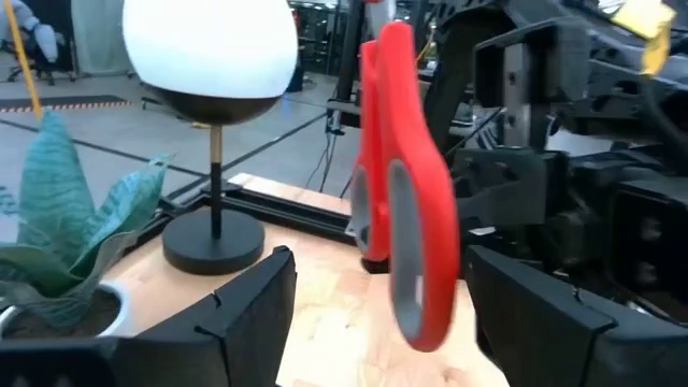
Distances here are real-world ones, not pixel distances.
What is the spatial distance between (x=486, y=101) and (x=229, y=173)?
295.4cm

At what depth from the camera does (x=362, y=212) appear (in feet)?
0.53

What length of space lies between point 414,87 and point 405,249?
0.05m

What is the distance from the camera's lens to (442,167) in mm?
91

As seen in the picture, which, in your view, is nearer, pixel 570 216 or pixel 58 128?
pixel 570 216

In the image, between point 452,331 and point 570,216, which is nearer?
point 570,216

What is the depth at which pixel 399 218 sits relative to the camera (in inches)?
4.28

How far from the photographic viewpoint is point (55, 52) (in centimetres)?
446.5

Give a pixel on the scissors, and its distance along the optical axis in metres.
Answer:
[407, 204], 0.103 metres

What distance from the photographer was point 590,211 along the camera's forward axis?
0.498ft

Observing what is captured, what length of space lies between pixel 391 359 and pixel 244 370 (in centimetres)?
38.6

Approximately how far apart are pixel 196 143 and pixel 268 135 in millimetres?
801

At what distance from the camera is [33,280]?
9.87 inches

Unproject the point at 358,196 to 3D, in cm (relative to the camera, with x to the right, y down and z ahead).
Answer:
(0.5, 0.0, 16.4)

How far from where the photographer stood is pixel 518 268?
0.09m

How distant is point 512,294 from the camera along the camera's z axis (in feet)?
0.26

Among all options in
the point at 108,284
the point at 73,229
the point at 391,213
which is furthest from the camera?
the point at 108,284

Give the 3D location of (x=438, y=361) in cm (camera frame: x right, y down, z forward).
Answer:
(11.0, 19.9, 41.8)
